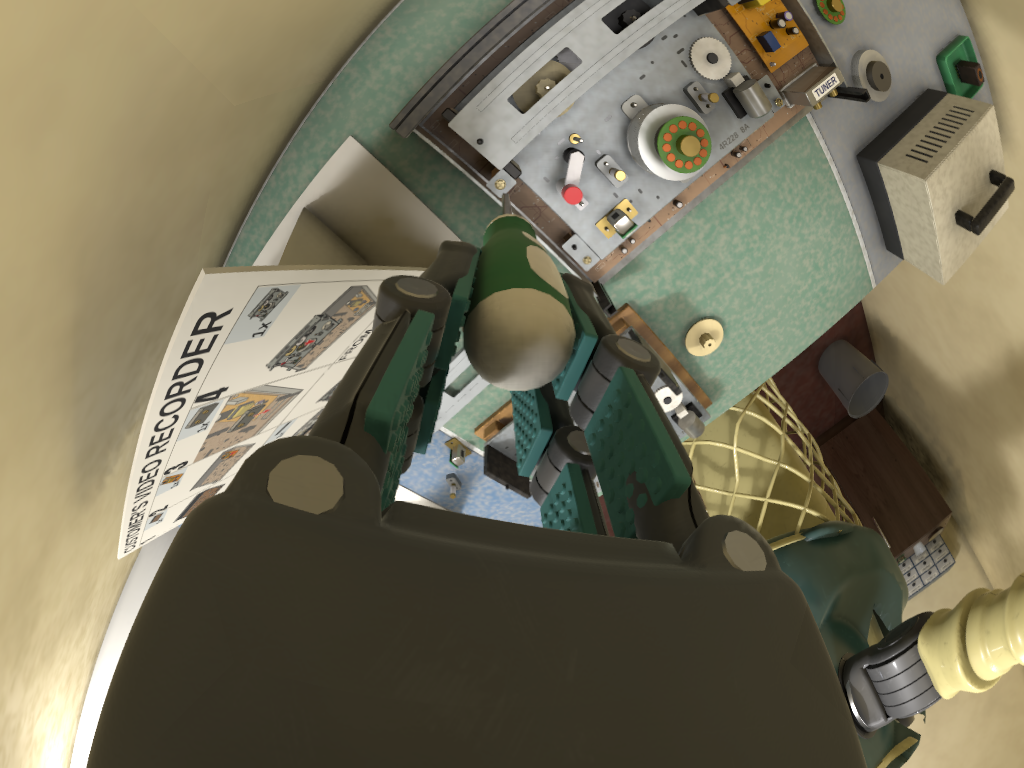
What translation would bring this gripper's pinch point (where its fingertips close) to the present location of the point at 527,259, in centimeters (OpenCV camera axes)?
(0.9, -2.2, -2.2)

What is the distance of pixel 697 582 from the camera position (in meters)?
0.04

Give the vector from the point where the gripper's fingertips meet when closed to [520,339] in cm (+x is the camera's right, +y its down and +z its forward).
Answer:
(0.7, 0.1, -3.9)

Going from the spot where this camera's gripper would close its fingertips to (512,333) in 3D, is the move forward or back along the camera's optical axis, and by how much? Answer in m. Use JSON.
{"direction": "back", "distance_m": 0.039}

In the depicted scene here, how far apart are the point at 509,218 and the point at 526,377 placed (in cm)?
9.0

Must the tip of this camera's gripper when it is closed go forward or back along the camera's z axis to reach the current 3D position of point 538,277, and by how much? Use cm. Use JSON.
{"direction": "back", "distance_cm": 3.0}

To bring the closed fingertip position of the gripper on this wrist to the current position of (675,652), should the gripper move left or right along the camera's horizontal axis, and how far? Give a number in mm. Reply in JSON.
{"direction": "right", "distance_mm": 20}

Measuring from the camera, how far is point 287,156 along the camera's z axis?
1.003ft

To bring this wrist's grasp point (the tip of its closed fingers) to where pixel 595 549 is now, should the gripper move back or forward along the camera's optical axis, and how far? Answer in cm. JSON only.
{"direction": "back", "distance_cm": 8.2}

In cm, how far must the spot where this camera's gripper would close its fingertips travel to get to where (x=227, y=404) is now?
19.5

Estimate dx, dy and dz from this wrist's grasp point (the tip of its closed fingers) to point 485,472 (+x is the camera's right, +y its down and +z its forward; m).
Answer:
(-0.025, 0.110, 0.326)

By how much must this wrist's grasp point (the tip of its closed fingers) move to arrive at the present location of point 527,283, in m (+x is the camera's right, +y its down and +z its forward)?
(0.008, -0.013, -0.034)

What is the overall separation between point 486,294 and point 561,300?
0.059 ft

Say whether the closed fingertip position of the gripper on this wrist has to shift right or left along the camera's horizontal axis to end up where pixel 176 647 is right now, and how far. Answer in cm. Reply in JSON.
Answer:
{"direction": "left", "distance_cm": 1.9}

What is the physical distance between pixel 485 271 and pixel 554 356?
3.2cm

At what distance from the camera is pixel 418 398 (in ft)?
0.34

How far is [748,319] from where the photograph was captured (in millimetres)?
433

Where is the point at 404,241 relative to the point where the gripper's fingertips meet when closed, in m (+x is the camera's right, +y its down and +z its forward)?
(-0.097, -0.125, 0.238)

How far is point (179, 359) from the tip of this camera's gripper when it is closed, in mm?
140

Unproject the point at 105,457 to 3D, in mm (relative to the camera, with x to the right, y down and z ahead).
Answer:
(-435, 79, 281)
